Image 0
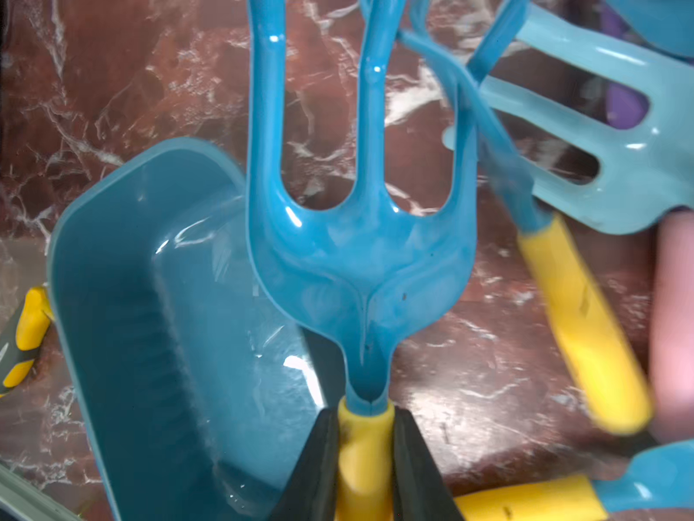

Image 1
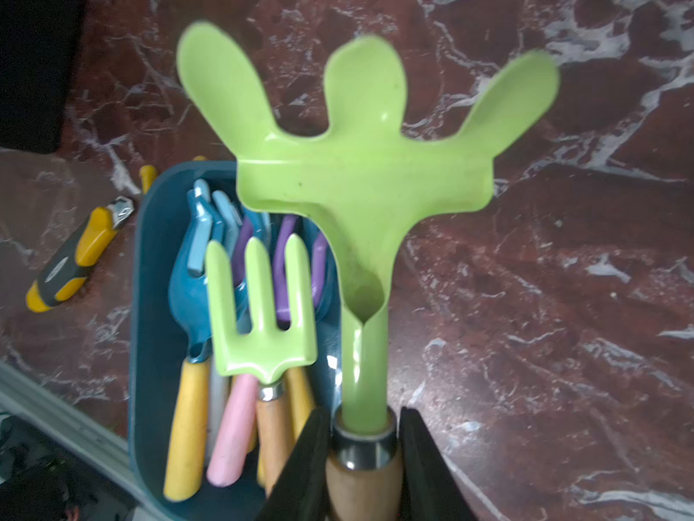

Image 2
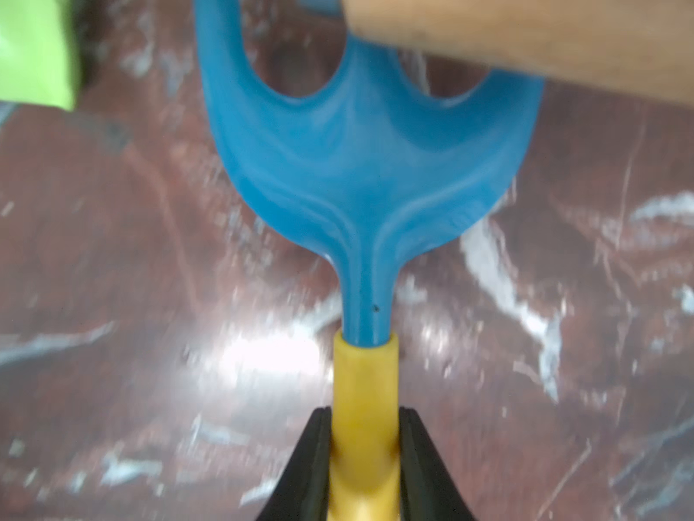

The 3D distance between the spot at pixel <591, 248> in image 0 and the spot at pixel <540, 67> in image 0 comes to 3.7 in.
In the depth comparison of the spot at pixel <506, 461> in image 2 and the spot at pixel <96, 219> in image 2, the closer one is the spot at pixel <96, 219> in image 2.
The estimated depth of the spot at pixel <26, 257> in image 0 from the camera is 12.3 in.
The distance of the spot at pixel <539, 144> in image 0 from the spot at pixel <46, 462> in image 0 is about 20.7 in.
